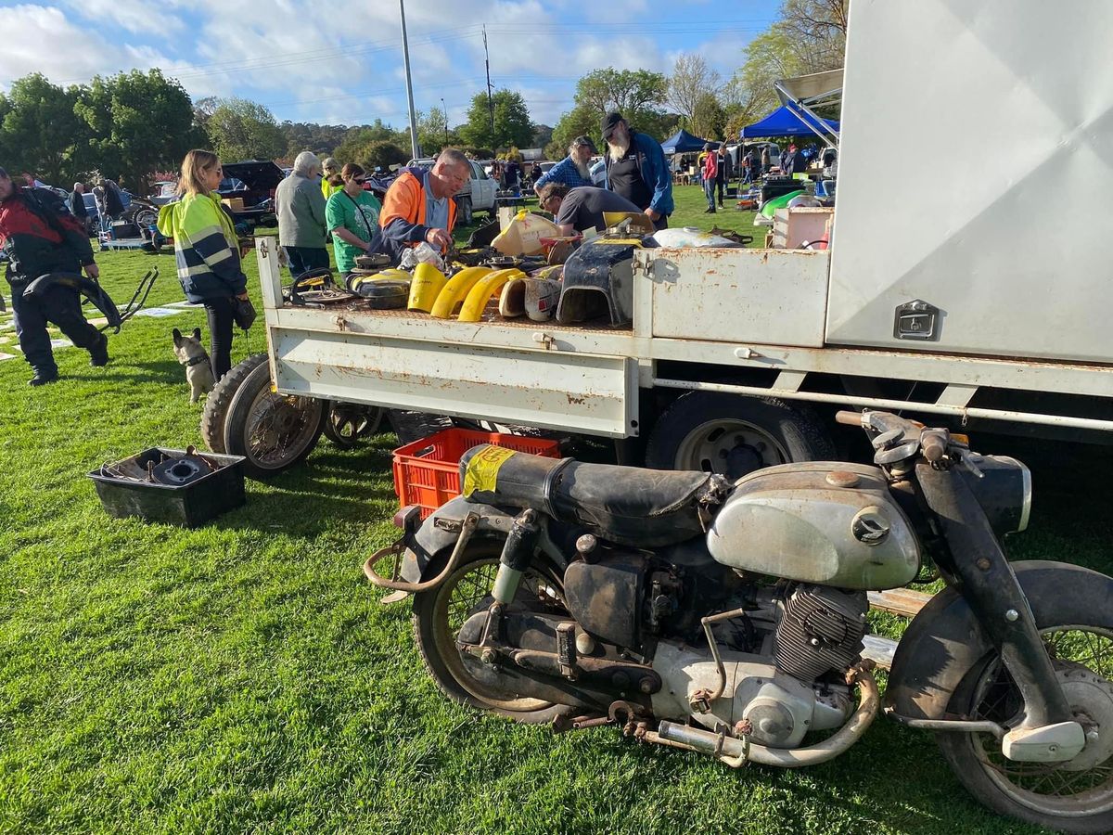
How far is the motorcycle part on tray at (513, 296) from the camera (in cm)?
376.6
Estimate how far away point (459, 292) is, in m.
3.92
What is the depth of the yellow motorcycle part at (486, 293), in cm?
380.7
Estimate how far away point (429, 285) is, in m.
4.06
